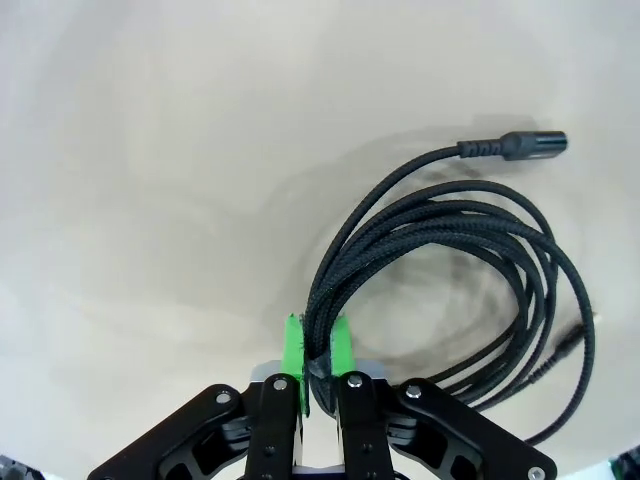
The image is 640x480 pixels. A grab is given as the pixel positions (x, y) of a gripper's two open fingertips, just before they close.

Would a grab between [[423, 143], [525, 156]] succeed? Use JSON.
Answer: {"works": false, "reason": "too_narrow"}

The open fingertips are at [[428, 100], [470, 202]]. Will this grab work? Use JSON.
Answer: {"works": true}

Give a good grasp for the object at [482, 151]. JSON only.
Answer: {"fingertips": [[413, 128], [439, 186]]}

